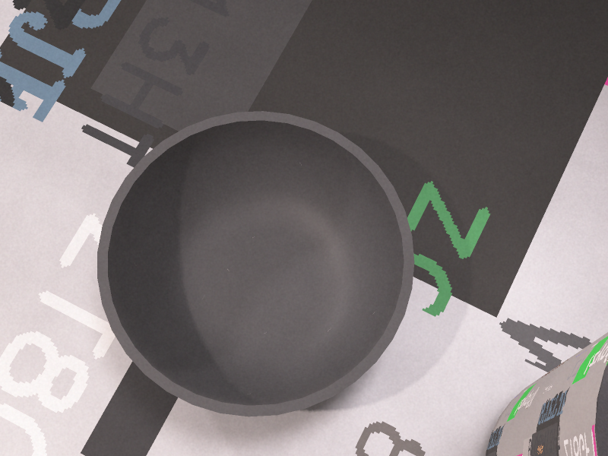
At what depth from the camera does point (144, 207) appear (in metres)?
0.304

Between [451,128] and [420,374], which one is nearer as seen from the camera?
[420,374]

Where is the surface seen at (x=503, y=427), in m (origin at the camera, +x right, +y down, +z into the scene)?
(0.056, 0.056, 0.281)

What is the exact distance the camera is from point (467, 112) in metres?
0.335

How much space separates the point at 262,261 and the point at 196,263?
21 mm

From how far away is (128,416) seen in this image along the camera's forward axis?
304 millimetres

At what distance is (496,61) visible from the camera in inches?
13.43

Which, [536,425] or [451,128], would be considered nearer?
[536,425]

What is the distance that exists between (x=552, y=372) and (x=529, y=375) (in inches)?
2.14

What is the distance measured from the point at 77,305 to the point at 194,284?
0.037 m

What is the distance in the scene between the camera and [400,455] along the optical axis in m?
0.301

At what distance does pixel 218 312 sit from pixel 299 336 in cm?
2.6

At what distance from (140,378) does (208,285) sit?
35 mm

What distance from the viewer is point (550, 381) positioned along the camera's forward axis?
0.806 feet

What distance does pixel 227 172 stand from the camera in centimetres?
31.5

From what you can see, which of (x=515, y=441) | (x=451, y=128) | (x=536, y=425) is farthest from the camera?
(x=451, y=128)

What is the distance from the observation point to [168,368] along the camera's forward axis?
289 millimetres

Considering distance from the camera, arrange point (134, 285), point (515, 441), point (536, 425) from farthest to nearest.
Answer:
point (134, 285), point (515, 441), point (536, 425)

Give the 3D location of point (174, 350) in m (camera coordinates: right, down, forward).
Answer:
(-0.038, 0.036, 0.298)

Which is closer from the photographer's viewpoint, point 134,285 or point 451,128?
point 134,285

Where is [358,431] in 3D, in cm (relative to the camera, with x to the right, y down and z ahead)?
(1.6, 6.1, 30.3)

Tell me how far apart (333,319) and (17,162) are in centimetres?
11.5

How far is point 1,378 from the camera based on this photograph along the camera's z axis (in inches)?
12.08
